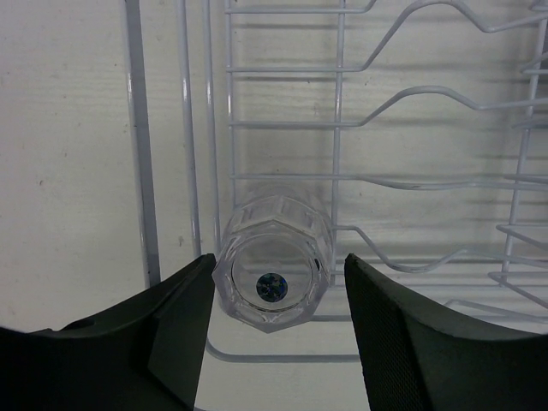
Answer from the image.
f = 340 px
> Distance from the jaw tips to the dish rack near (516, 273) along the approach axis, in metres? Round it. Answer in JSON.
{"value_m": 0.04}
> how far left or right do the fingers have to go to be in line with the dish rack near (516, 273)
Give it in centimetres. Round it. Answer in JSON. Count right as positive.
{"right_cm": 17}
